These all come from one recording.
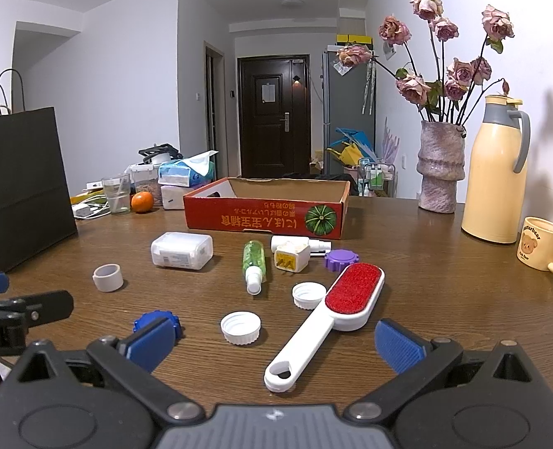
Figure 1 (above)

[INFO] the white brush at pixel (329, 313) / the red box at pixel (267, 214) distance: 0.31 m
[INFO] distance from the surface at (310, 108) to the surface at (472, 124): 4.06 m
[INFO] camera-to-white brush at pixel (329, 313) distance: 0.31 m
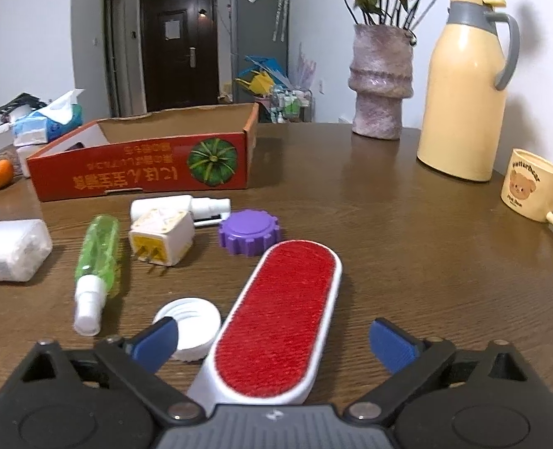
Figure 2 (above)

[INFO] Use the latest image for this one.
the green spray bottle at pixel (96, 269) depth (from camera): 0.20 m
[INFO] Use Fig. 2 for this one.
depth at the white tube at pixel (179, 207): 0.28 m
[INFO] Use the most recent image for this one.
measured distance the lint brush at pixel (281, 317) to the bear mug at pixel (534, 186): 0.39 m
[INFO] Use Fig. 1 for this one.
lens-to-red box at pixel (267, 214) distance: 0.59 m
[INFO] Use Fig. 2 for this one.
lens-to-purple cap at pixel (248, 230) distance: 0.26 m
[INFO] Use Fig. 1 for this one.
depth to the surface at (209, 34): 3.47 m
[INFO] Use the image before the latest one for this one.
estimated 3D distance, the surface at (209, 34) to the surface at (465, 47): 3.53 m
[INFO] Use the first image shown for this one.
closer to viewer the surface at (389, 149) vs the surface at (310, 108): the surface at (389, 149)
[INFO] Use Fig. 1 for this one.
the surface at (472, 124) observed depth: 0.96 m
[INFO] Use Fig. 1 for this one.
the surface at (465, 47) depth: 0.92 m
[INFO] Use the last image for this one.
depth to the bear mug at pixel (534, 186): 0.30 m
